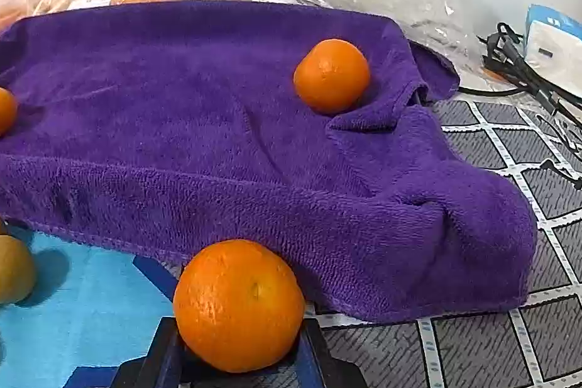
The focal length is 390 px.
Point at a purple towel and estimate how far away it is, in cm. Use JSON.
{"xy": [163, 136], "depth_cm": 19.6}
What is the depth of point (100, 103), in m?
0.223
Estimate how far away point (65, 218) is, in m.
0.148
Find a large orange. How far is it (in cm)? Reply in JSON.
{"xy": [239, 303], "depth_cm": 10.1}
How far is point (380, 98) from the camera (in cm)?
18.5
